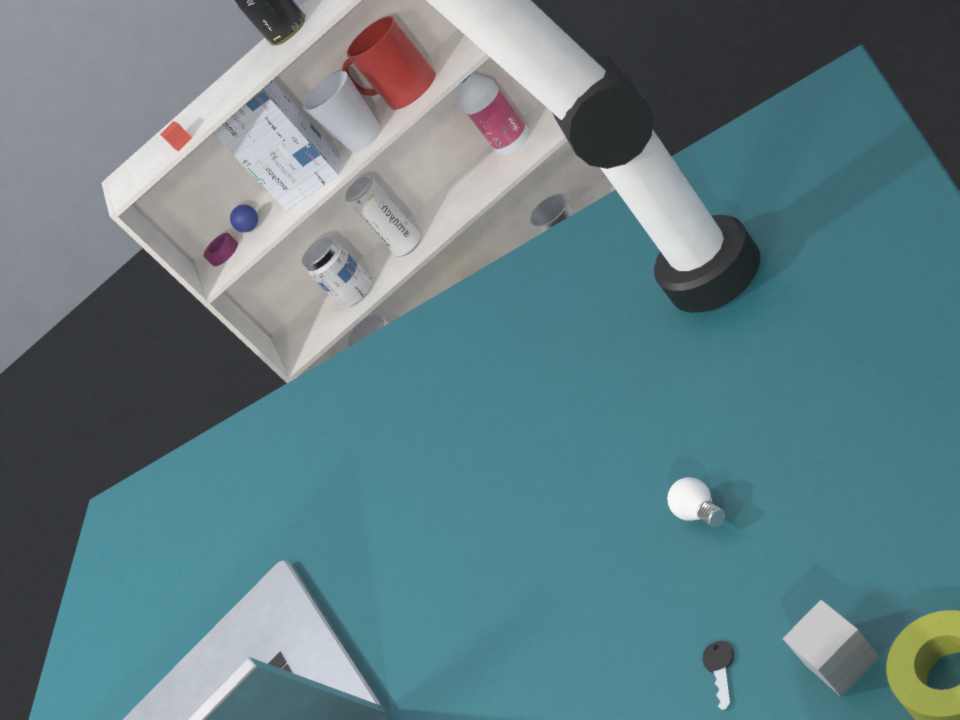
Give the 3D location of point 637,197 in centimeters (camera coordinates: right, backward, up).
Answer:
(11.9, -92.2, 12.2)

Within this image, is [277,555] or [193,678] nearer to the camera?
[193,678]

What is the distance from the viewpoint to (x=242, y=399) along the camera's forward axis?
2.80 m

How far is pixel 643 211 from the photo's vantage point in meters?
0.93

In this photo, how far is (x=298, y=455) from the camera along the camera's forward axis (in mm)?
1201

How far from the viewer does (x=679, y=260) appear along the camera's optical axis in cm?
96.2

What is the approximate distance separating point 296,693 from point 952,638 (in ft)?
1.26

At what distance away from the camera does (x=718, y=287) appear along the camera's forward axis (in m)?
0.95

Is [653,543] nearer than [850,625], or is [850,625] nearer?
[850,625]

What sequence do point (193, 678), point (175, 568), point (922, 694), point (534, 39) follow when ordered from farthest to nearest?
point (175, 568), point (193, 678), point (534, 39), point (922, 694)

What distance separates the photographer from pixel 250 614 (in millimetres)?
1055

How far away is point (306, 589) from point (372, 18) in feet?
3.58

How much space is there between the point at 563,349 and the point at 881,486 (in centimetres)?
35.2

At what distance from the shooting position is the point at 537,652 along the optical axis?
0.85 metres

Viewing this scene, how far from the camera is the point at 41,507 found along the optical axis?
10.030ft

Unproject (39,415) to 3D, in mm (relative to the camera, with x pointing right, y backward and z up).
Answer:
(-1242, -3454, -156)

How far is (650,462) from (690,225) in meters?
0.19
